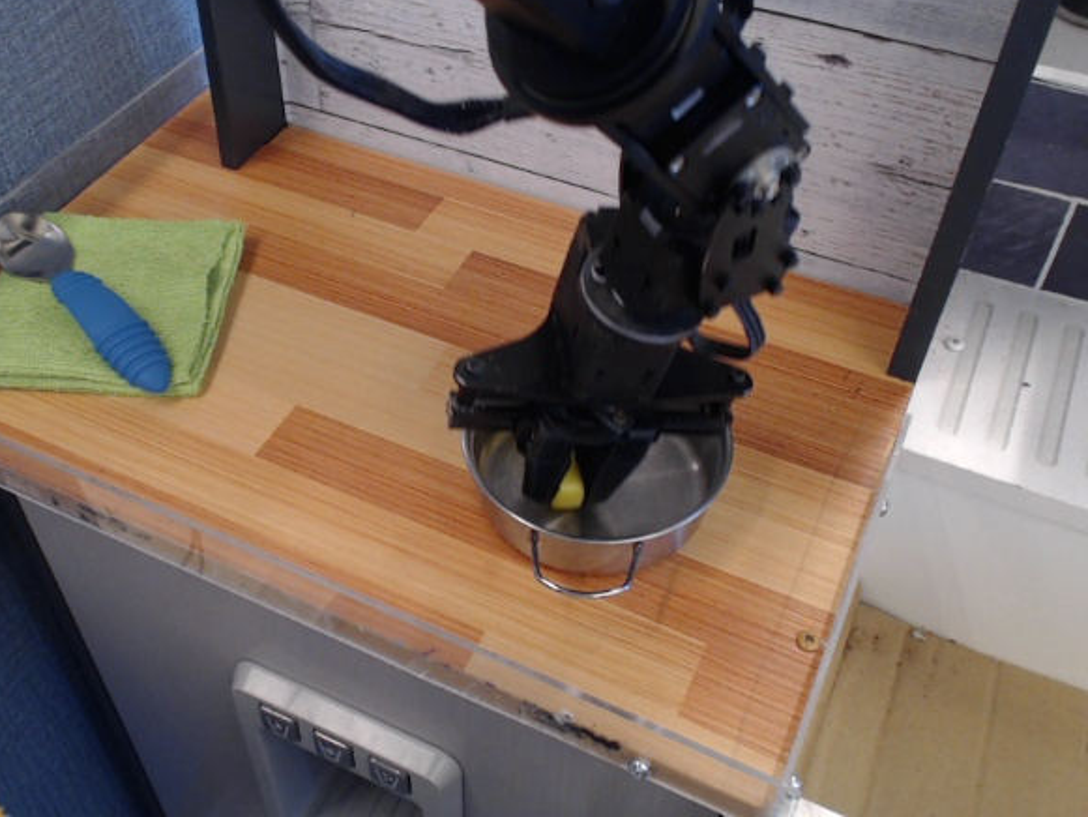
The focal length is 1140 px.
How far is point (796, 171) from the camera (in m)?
0.289
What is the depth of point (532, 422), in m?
0.387
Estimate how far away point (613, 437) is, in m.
0.393
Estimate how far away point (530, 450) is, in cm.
39.1
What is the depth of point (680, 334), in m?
0.337
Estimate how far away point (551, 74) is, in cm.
22.0
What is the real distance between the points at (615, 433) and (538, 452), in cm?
2.8
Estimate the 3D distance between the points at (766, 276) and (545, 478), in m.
0.117
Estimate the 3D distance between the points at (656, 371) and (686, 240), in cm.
6.3
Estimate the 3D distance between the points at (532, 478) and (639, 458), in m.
0.038
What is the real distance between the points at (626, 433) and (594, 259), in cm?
7.1
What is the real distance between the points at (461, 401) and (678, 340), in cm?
8.1
